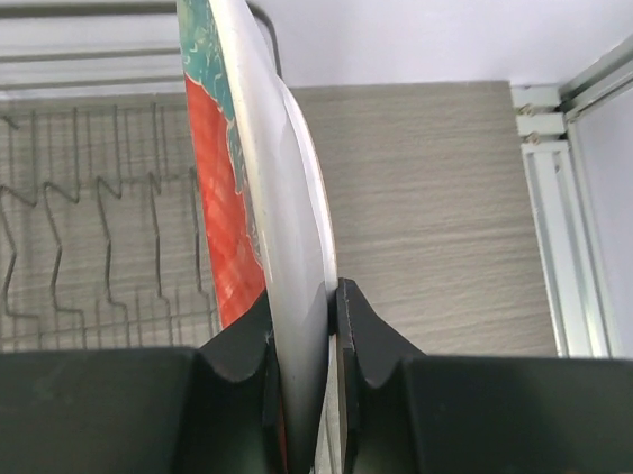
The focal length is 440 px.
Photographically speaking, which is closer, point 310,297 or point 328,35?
point 310,297

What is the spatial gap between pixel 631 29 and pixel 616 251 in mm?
203

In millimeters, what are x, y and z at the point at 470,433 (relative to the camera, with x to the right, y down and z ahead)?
(11, 14, 31)

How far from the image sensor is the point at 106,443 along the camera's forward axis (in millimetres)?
30

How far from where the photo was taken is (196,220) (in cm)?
36.0

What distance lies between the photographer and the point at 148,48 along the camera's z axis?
1.026 ft

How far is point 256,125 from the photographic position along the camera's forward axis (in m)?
0.095

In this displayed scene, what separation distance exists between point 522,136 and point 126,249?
0.384 metres

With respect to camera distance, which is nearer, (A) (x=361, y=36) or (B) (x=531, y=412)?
(B) (x=531, y=412)

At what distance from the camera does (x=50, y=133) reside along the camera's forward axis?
359 millimetres

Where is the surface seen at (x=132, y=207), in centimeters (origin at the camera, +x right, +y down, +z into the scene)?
(-14.9, -2.4, 35.8)

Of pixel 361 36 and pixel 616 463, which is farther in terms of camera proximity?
pixel 361 36

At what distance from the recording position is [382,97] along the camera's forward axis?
15.83 inches

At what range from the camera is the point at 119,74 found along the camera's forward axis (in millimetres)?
339

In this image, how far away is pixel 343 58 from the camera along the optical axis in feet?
1.179

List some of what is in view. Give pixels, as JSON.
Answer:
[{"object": "plate", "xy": [250, 180]}]

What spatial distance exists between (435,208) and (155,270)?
0.243 meters

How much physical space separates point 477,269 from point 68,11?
35.8 centimetres
